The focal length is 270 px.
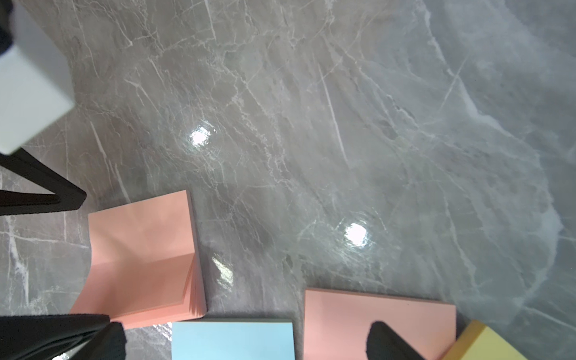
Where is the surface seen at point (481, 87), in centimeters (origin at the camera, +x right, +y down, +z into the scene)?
(11.2, -5.1, 18.0)

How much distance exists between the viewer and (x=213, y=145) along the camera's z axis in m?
0.182

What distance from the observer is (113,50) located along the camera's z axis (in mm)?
196

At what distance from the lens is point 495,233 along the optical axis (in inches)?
6.62

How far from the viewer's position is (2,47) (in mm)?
54

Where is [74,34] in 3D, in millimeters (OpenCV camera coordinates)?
(-180, -114, 200)

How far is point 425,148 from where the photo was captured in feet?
0.578

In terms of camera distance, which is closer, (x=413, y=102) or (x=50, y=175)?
(x=50, y=175)

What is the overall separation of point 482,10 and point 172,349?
27.6 centimetres

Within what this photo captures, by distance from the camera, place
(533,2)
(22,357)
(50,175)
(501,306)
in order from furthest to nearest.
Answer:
(533,2), (501,306), (50,175), (22,357)

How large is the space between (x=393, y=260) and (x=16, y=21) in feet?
0.621

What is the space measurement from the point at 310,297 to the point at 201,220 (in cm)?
8.3

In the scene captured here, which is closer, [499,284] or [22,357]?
[22,357]

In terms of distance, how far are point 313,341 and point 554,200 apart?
0.492 ft

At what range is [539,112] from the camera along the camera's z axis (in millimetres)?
177

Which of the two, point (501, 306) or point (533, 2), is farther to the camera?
point (533, 2)

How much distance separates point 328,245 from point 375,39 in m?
0.128

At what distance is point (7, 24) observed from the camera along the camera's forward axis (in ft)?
0.180

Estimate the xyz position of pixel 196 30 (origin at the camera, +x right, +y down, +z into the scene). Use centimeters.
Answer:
(-7.0, -10.6, 19.4)

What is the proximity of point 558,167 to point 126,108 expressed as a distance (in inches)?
10.80

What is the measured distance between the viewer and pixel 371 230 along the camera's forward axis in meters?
0.171

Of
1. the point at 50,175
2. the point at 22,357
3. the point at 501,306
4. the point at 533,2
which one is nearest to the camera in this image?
the point at 22,357

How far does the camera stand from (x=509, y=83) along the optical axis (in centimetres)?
18.0
